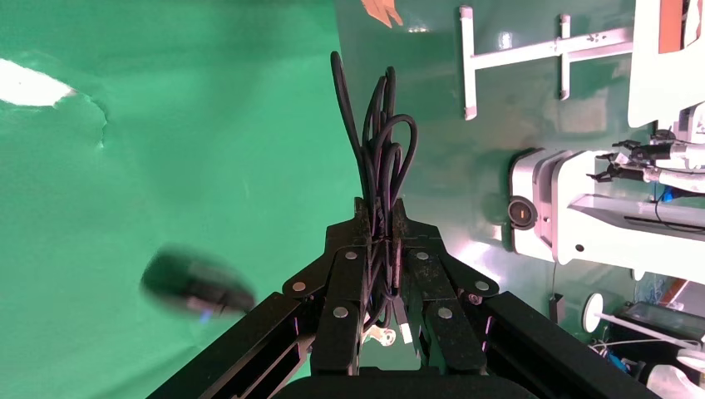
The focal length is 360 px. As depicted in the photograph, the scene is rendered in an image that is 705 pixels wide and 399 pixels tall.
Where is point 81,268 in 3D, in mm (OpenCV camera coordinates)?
(-239, 57, 314)

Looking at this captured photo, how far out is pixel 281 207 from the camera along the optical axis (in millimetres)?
422

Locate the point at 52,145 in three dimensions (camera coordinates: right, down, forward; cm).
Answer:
(-24.4, -4.7, 29.0)

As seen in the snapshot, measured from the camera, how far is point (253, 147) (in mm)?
392

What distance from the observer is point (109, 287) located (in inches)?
12.96

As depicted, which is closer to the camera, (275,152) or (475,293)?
(475,293)

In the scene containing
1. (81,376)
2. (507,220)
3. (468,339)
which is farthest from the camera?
(507,220)

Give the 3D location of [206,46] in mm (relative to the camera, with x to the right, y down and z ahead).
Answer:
(-143, -151, 347)

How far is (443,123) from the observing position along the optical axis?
0.569 metres

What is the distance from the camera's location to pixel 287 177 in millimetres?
421

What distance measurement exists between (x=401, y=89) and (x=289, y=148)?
19.1 cm

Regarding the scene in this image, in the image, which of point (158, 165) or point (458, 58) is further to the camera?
point (458, 58)

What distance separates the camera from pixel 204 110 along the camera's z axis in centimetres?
35.5

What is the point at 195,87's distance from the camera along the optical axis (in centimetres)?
34.7

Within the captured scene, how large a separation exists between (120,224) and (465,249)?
52.9 cm

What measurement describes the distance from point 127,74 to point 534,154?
0.663 metres

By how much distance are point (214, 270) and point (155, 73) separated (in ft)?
0.657

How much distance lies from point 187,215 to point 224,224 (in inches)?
1.54

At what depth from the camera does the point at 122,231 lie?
0.329m

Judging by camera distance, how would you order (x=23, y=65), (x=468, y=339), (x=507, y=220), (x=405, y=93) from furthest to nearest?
(x=507, y=220) → (x=405, y=93) → (x=23, y=65) → (x=468, y=339)

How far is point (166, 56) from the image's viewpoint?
0.328 meters

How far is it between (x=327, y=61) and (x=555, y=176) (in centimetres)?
43.8

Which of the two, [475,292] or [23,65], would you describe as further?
[23,65]
